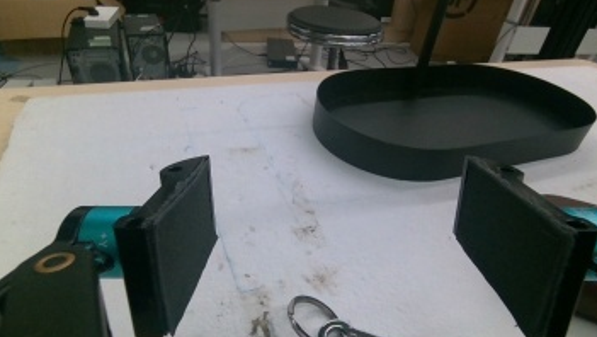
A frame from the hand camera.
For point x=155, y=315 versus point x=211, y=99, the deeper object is point x=211, y=99.
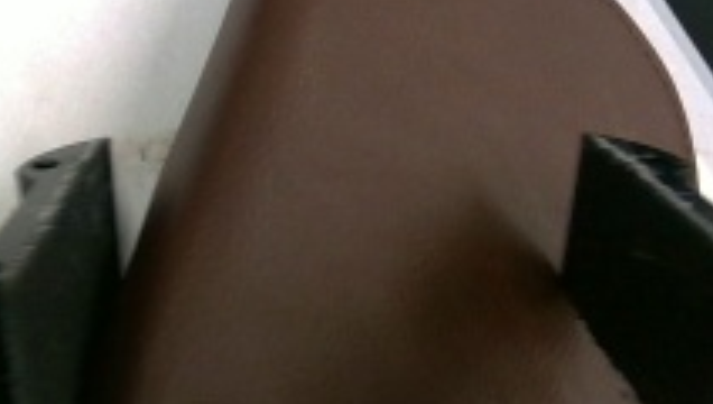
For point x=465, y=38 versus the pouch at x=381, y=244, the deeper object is point x=465, y=38.
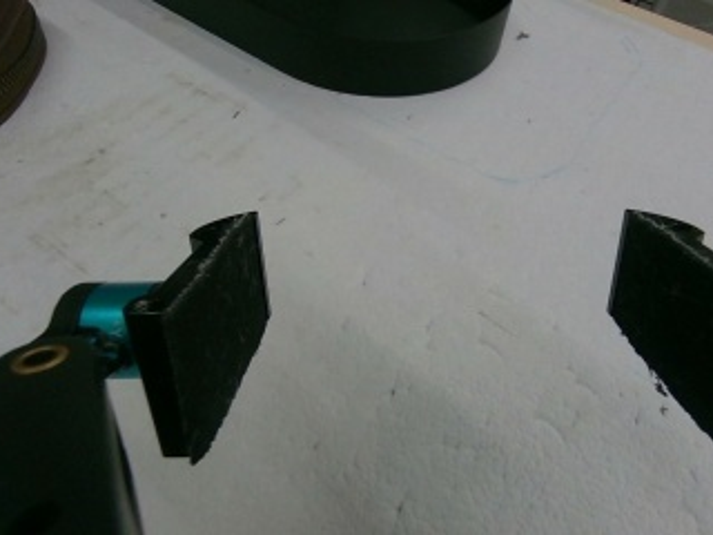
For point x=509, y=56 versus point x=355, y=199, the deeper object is point x=509, y=56.
